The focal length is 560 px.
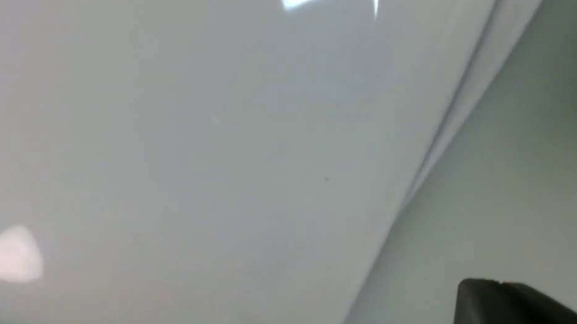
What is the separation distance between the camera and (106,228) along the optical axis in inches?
6.55

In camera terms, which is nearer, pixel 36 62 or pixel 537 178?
pixel 36 62

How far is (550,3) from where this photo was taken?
18.8 centimetres

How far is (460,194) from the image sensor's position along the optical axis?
0.195 metres

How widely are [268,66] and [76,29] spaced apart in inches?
2.13

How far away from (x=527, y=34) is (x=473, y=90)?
0.026 metres

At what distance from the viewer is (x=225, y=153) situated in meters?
0.165

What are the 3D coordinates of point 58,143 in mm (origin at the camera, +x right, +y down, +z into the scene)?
(-66, -5, 161)

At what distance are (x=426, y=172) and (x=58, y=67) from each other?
12.2cm

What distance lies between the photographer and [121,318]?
17.1cm

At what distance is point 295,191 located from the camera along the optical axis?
16.7 cm

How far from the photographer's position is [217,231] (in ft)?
0.553

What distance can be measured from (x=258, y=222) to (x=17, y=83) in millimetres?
79

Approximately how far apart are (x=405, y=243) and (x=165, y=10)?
0.365 feet

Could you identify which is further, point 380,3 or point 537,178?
point 537,178

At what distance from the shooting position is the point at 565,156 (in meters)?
0.196

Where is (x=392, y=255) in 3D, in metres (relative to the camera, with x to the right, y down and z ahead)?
(0.037, 0.033, 0.197)

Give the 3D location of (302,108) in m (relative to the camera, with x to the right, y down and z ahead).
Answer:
(0.004, -0.016, 0.164)

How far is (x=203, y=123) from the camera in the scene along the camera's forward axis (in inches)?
6.44
